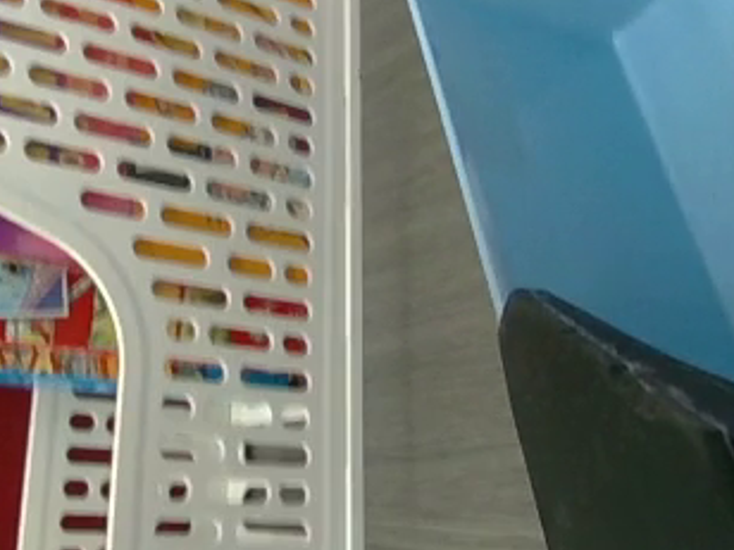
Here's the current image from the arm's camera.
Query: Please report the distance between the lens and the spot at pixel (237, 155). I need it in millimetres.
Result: 318
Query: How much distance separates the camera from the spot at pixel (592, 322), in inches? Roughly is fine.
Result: 5
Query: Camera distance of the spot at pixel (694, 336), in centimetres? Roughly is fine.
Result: 22
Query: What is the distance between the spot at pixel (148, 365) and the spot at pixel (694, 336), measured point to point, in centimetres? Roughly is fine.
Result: 15
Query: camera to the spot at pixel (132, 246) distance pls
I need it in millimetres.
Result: 288
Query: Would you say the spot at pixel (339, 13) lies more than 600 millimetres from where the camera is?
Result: no
